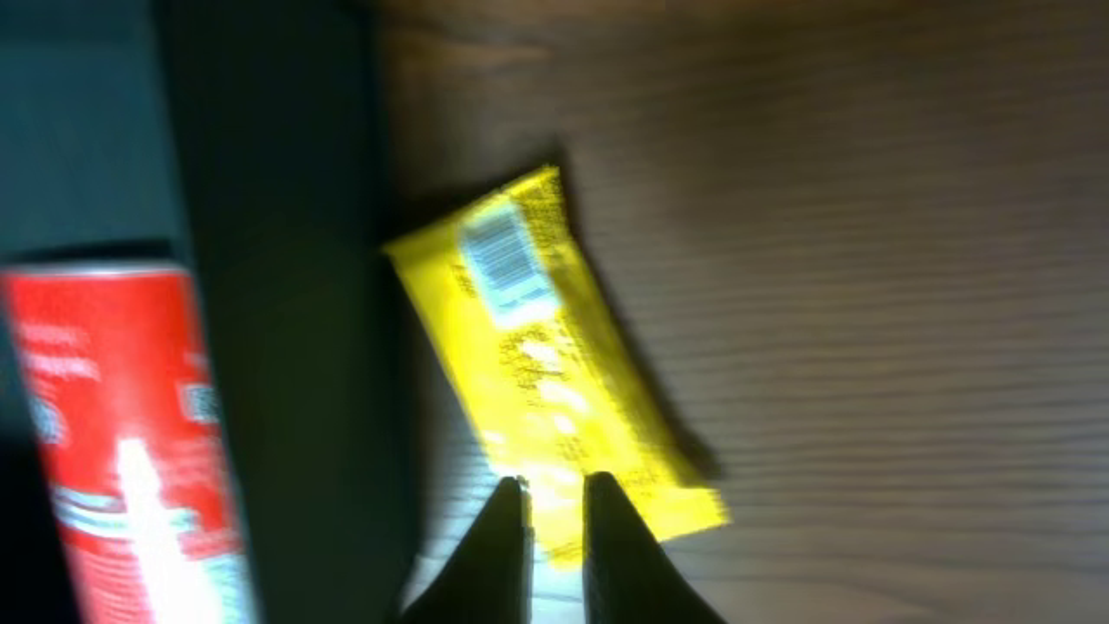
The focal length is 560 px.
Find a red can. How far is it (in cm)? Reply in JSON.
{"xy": [106, 328], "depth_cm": 11.1}
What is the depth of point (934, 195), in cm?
14.9
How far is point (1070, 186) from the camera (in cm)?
14.5
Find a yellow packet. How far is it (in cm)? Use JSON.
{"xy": [560, 406], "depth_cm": 15.7}
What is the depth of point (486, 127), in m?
0.160
